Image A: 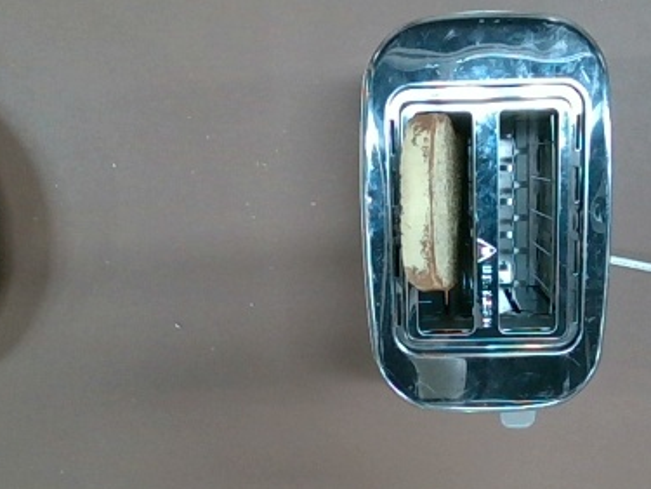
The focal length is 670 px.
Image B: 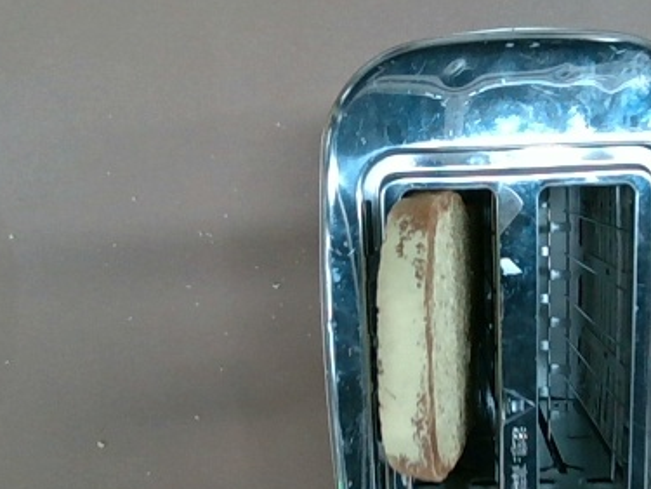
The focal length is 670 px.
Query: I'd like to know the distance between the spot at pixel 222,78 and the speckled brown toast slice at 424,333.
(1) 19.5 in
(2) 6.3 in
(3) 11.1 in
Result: 3
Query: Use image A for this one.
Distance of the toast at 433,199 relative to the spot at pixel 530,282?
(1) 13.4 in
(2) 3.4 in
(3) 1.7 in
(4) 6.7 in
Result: 4
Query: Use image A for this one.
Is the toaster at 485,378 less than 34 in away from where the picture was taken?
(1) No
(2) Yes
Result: 2
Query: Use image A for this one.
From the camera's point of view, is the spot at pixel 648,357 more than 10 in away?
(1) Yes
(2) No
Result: 1
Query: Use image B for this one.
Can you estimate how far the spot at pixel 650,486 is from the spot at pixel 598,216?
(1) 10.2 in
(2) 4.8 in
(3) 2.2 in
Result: 2
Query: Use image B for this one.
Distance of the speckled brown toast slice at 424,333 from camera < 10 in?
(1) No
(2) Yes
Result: 2
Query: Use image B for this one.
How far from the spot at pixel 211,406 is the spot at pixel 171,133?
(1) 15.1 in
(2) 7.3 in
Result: 2
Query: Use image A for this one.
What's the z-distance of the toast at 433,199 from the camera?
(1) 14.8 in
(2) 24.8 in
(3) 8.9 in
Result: 1
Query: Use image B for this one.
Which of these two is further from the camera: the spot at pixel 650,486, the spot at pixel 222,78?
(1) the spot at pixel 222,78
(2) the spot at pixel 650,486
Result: 1
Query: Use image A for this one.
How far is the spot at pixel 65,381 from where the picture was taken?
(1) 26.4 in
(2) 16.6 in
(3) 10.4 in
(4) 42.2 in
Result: 1
